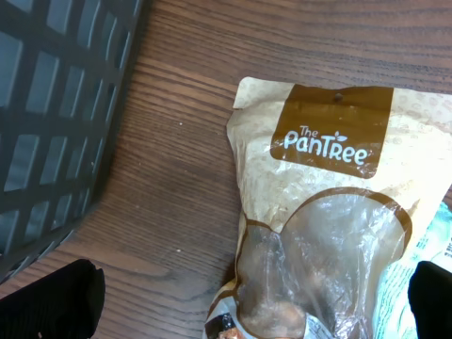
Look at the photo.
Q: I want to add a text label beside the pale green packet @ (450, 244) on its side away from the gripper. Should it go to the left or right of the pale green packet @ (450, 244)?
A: Right
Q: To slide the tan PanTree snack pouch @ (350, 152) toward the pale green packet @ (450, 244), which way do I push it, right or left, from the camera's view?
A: Right
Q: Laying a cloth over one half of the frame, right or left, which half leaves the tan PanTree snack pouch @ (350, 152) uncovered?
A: Left
